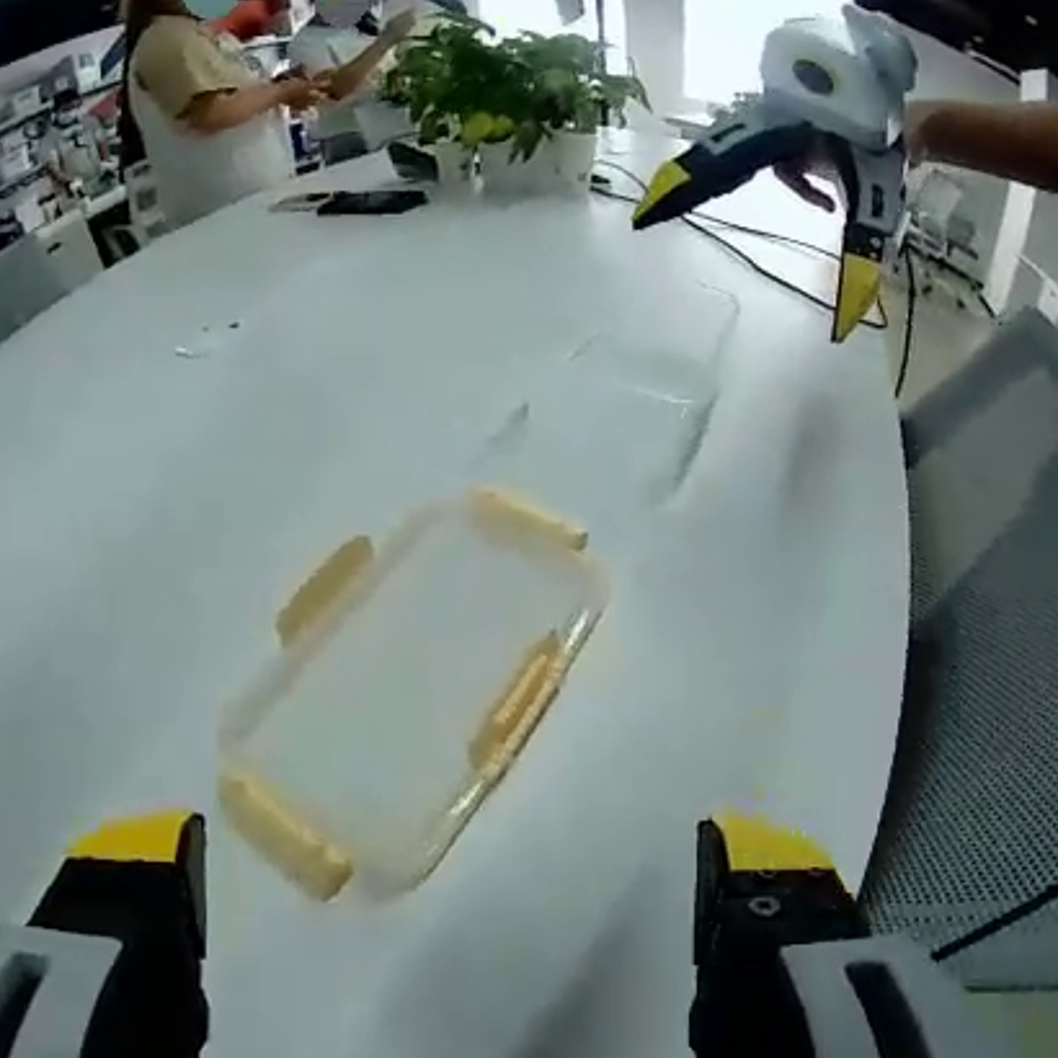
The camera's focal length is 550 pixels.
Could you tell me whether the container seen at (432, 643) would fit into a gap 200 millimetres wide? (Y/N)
Y

